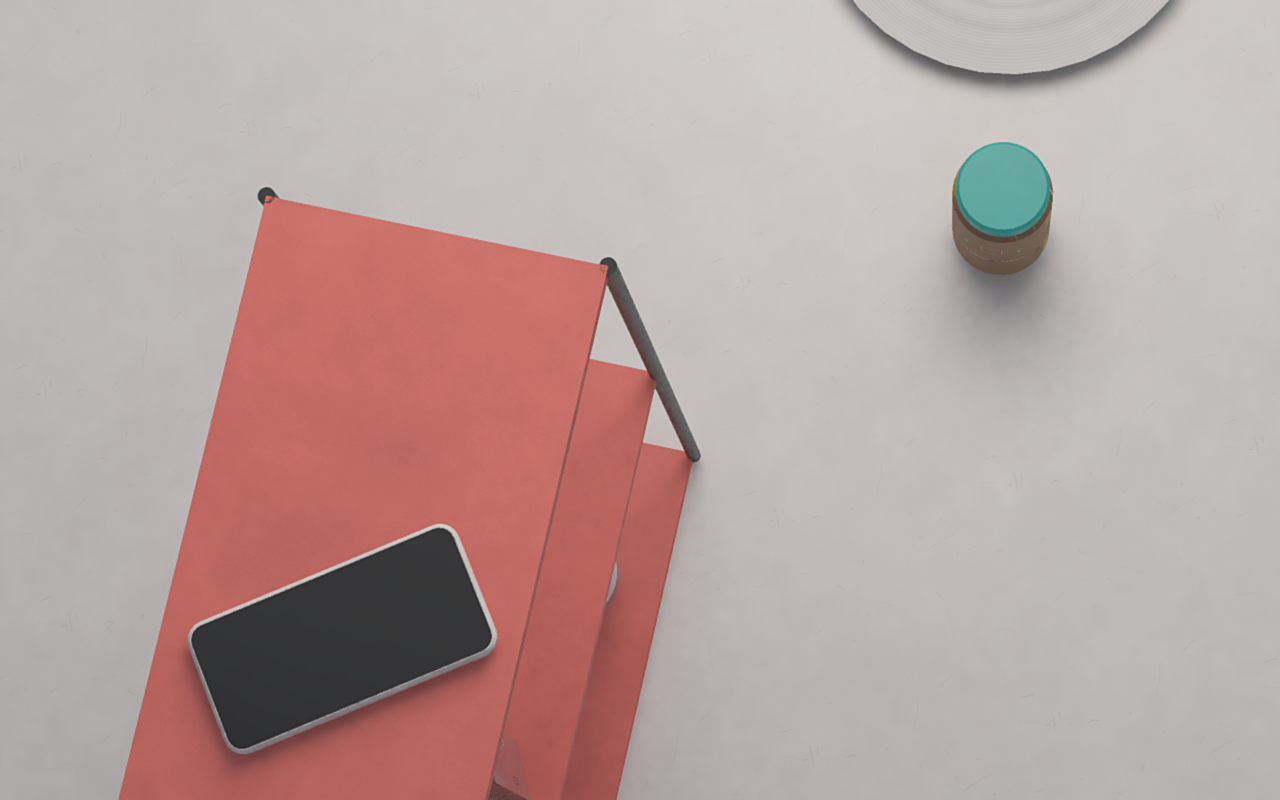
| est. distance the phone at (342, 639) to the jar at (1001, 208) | 0.7 metres. |
